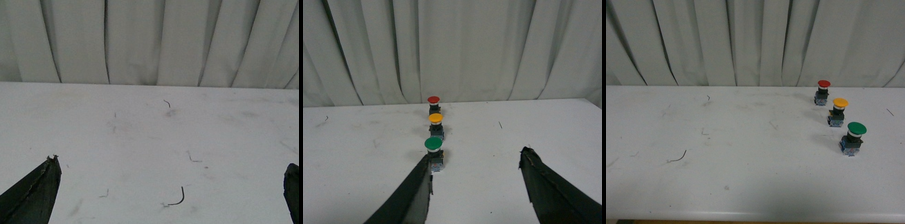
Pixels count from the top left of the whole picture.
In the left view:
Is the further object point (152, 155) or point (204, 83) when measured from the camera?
point (204, 83)

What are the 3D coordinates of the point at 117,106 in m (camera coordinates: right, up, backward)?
(-0.070, 0.013, -0.615)

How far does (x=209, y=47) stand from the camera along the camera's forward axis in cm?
64.2

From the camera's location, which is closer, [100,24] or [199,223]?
[199,223]

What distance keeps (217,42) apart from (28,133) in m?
0.45

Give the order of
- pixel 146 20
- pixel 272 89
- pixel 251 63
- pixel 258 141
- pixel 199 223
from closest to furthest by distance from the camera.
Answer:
pixel 199 223, pixel 258 141, pixel 146 20, pixel 251 63, pixel 272 89

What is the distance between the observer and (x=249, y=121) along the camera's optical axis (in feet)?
1.94

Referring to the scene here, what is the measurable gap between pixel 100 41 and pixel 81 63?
77 mm

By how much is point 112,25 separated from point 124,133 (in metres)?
0.23

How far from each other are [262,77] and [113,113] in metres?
0.38

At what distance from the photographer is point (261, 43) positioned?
61.9cm

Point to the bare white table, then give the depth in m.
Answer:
[129,140], 0.519 m

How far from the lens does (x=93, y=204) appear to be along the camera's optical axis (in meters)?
0.39

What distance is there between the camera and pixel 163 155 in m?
0.49

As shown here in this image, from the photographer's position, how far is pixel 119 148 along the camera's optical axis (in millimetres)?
497

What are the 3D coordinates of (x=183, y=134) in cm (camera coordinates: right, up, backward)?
(6.7, -4.4, -54.2)

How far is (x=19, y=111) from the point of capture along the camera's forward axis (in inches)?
22.73

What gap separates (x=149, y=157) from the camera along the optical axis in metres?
0.48
